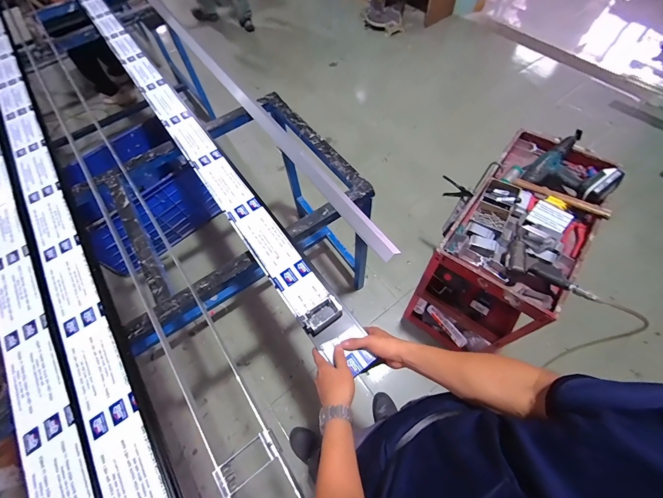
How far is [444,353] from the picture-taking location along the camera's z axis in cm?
52.7

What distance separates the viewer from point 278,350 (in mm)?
1460

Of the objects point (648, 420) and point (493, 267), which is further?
point (493, 267)

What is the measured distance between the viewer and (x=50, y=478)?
546 mm

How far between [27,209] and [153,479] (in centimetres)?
83.6

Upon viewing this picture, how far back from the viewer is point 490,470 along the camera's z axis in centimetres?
27.0

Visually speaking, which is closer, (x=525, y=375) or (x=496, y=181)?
(x=525, y=375)

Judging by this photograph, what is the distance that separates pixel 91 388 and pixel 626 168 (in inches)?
116.11

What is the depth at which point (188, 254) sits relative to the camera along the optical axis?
66.77 inches

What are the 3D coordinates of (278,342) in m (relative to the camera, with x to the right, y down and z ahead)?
(-0.265, 0.464, 1.467)

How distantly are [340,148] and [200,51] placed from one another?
1.074 meters

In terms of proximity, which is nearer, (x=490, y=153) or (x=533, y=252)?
(x=533, y=252)

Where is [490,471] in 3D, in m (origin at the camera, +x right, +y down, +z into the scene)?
(0.146, 0.204, 0.270)

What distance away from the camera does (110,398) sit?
0.608 metres

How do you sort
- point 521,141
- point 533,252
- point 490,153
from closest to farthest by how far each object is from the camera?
point 533,252 → point 521,141 → point 490,153

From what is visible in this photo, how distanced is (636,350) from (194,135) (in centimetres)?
205.1

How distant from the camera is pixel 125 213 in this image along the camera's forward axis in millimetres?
912

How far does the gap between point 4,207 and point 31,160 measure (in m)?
0.177

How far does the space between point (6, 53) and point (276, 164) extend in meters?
1.230

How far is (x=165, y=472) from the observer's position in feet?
1.800

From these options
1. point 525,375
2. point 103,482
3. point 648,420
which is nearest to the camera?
point 648,420

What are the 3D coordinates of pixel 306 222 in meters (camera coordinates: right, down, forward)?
(-0.072, -0.078, 0.862)

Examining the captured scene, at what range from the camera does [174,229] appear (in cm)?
164.5
